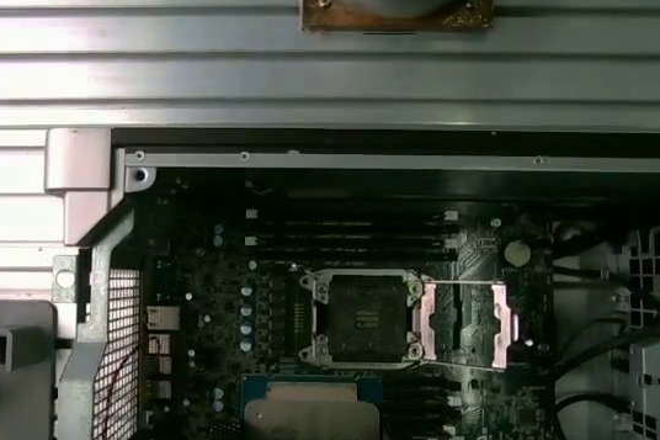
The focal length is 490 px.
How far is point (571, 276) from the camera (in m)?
0.385
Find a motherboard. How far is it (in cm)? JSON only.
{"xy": [422, 297], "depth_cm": 36.4}
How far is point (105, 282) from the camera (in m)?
0.242
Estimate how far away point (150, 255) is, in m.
0.350
